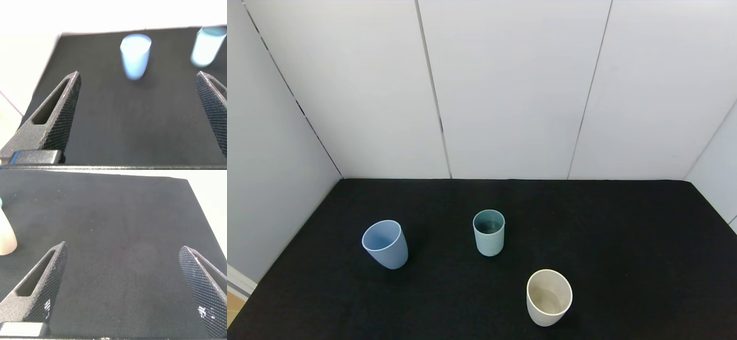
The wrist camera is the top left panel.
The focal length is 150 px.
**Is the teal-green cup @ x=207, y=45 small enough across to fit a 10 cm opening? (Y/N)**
Y

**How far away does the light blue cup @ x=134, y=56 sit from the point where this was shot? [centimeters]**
Close to 39.1 cm.

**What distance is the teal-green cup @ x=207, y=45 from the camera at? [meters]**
Roughly 0.430 m from the viewpoint.

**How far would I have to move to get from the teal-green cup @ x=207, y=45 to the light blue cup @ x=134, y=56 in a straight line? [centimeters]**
Just about 21.8 cm.

